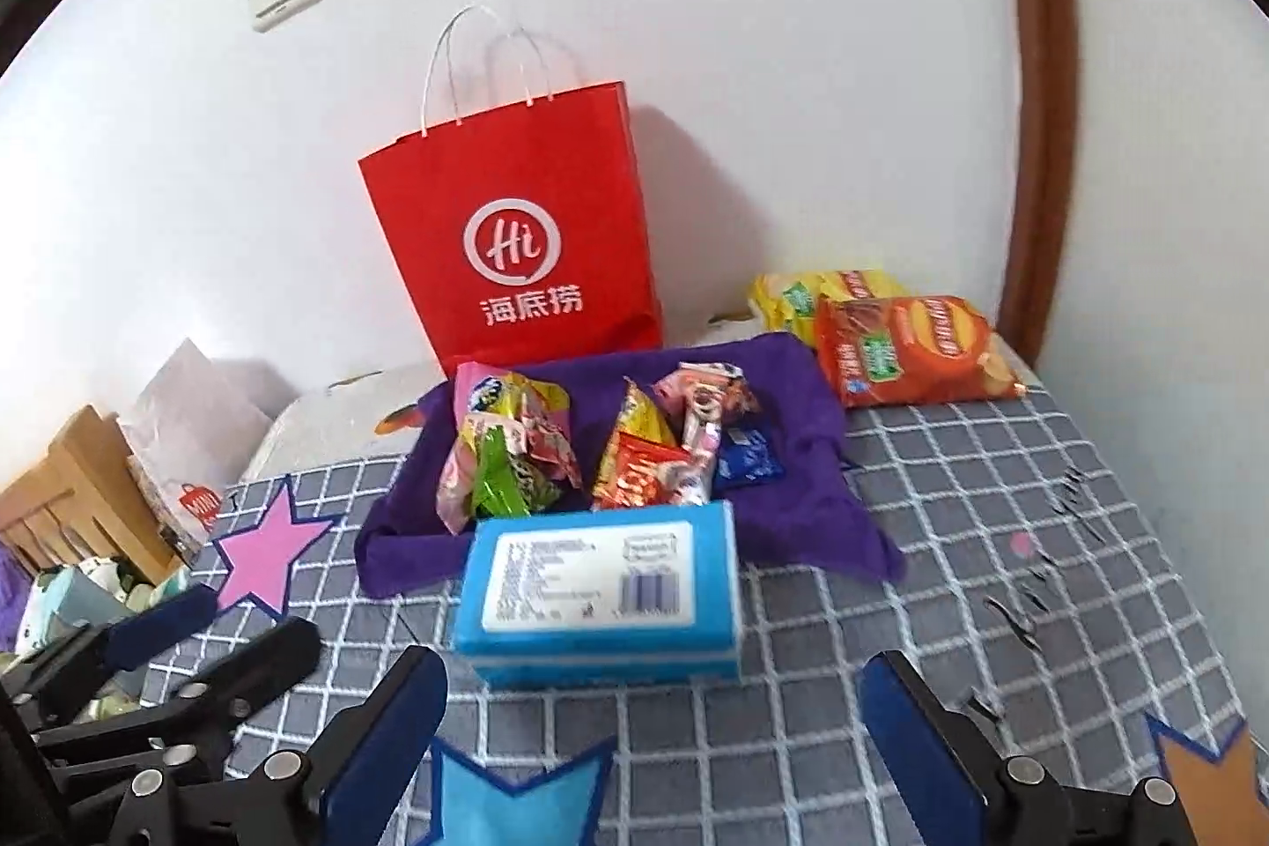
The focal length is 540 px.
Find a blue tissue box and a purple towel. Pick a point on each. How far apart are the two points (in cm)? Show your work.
Blue tissue box: pixel (622, 594), depth ≈ 27.8 cm
Purple towel: pixel (802, 518), depth ≈ 32.5 cm
Gap across the image ≈ 11.4 cm
Depth gap = 32.5 - 27.8 = 4.7 cm
Straight-line distance = sqrt(gap across the image^2 + depth gap^2) = sqrt(11.4^2 + 4.7^2) = 12.3 cm
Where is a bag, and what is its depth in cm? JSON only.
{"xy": [509, 211], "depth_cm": 39.2}
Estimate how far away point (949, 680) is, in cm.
26.8
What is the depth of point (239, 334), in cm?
54.8
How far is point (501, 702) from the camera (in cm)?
30.0
